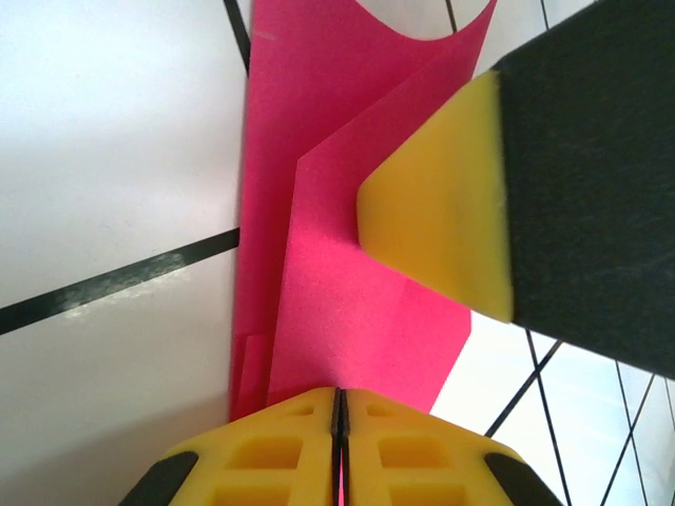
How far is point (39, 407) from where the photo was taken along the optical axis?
0.068 m

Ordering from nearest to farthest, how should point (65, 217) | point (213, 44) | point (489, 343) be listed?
point (65, 217), point (213, 44), point (489, 343)

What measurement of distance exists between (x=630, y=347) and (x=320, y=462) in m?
0.045

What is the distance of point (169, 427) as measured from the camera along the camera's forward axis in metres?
0.081

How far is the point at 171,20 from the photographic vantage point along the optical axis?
0.087 metres

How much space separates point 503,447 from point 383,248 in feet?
0.147

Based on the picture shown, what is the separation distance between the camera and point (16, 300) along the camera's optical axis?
0.067 m

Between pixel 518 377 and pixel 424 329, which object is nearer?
pixel 424 329

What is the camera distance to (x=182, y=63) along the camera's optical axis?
88 millimetres

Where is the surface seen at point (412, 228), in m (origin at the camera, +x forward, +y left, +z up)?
(0.076, -0.014, 0.005)

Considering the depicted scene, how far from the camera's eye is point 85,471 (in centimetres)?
7.1

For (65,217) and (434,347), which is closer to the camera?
(65,217)

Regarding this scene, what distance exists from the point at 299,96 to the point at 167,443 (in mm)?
85

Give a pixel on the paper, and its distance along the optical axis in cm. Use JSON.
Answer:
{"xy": [348, 306], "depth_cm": 10.7}

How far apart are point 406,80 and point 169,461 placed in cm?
11.9

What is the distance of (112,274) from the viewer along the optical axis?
76 millimetres

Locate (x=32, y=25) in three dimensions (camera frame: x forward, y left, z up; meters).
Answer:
(0.071, 0.052, 0.039)

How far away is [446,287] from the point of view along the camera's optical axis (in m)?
0.069
